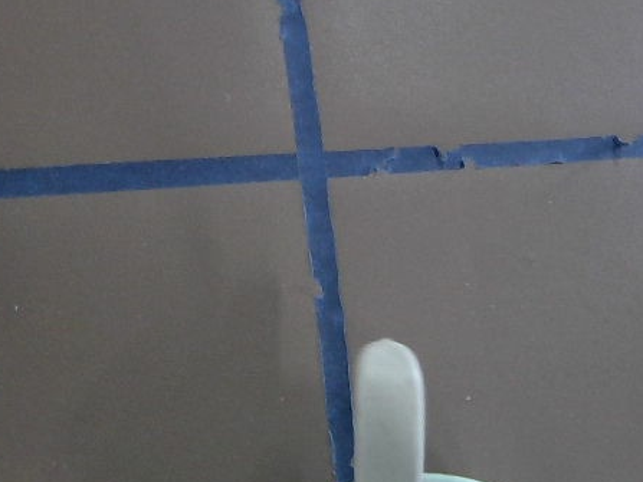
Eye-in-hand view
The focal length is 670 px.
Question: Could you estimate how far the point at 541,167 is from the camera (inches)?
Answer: Close to 10.0 inches.

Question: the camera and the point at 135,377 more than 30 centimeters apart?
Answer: no

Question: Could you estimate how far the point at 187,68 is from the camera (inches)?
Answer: About 9.3 inches from the camera.

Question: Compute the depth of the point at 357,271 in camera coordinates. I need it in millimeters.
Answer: I'd estimate 235 millimeters.

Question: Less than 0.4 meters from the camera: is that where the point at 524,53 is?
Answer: yes

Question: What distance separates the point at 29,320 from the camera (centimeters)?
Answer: It's 21.5 centimeters away.

